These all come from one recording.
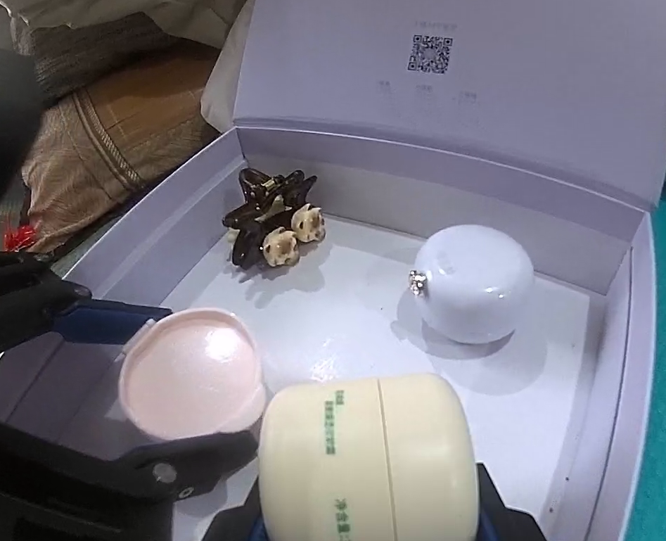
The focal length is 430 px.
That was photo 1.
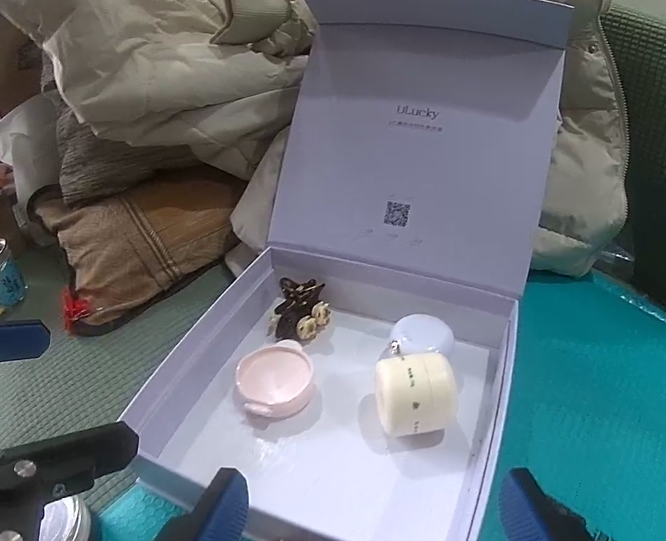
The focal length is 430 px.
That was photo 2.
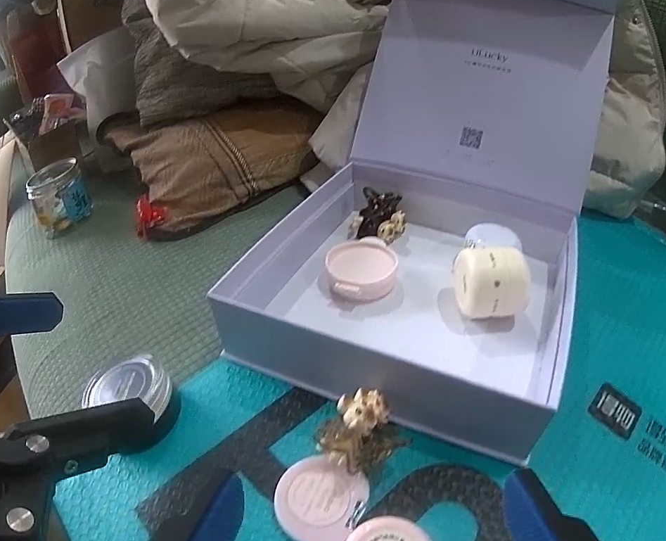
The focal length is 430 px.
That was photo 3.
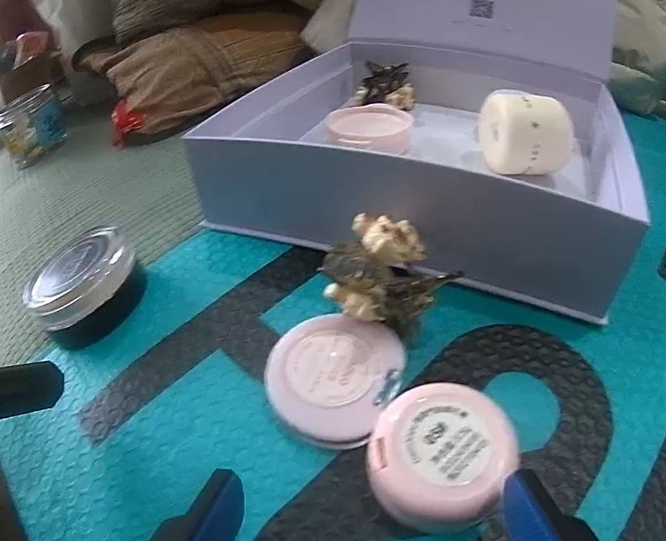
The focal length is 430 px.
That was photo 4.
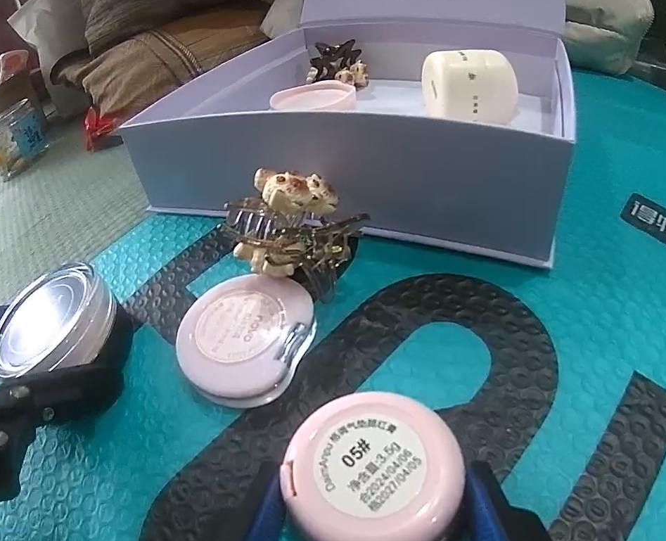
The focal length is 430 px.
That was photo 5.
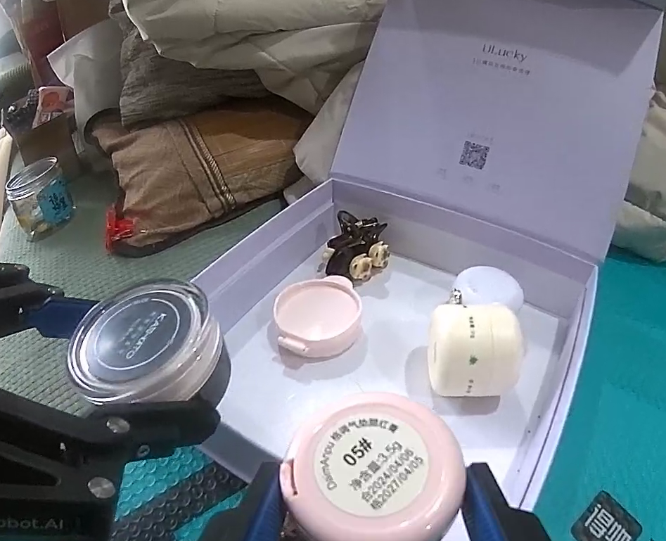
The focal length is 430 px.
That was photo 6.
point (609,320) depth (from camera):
29.2 centimeters.
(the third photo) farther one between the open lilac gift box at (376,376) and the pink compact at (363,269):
The pink compact.
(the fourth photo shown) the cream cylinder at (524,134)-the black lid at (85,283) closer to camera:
The black lid.
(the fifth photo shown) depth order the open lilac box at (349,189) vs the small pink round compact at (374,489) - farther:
The open lilac box.
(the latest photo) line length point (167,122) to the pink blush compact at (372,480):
44.6 centimeters.
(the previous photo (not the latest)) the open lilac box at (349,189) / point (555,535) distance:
15.0 centimeters.
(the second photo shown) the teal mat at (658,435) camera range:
25.9 centimeters.
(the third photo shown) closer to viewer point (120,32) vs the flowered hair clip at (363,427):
The flowered hair clip at (363,427).
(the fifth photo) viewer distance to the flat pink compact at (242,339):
15.0 centimeters.
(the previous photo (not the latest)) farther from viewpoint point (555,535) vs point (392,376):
Point (392,376).
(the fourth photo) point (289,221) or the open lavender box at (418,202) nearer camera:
The open lavender box at (418,202).
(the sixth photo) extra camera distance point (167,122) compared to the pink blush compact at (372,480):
33.8 centimeters.
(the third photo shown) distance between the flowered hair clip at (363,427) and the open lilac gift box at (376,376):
3.6 centimeters.
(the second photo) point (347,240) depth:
36.0 centimeters.
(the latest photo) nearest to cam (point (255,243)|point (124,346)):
Point (124,346).
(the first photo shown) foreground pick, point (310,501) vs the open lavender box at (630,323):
Point (310,501).
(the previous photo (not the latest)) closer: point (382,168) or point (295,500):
Point (295,500).
